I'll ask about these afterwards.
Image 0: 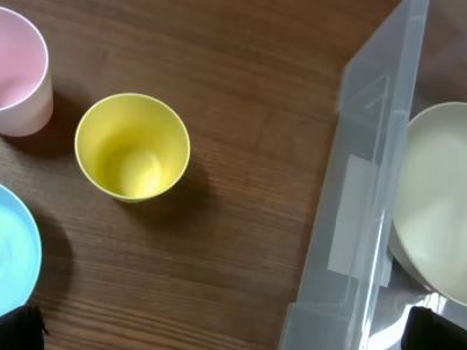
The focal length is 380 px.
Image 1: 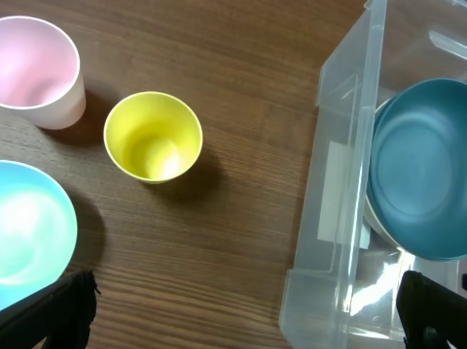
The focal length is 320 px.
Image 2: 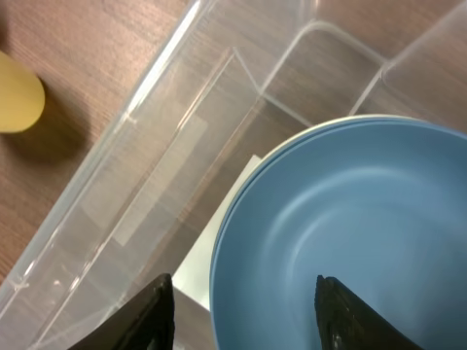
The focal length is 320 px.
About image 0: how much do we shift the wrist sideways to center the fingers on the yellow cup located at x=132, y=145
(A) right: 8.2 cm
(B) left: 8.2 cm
B
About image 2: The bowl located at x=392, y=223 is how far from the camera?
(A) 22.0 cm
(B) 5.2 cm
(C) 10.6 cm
A
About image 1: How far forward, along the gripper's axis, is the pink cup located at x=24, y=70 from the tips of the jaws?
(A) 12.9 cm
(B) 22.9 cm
B
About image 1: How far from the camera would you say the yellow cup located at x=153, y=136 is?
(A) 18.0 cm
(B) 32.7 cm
B
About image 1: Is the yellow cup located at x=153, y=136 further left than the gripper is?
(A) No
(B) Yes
B
